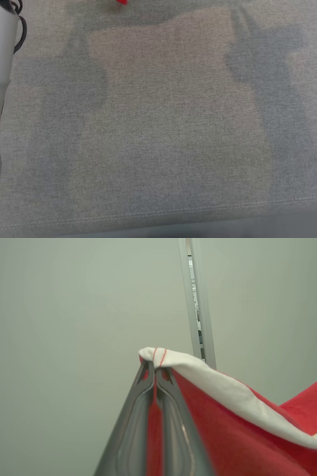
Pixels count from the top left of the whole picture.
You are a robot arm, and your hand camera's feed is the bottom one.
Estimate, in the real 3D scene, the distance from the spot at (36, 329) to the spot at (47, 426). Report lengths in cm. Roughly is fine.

Roughly 33 centimeters.

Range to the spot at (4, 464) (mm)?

Roughly 497 millimeters.

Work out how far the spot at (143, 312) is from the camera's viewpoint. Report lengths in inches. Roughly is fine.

Looks like 23 inches.

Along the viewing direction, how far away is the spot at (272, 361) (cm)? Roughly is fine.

Its depth is about 64 centimeters.

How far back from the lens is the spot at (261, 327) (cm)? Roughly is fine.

63 centimeters, roughly.

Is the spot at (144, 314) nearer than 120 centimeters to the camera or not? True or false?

True.

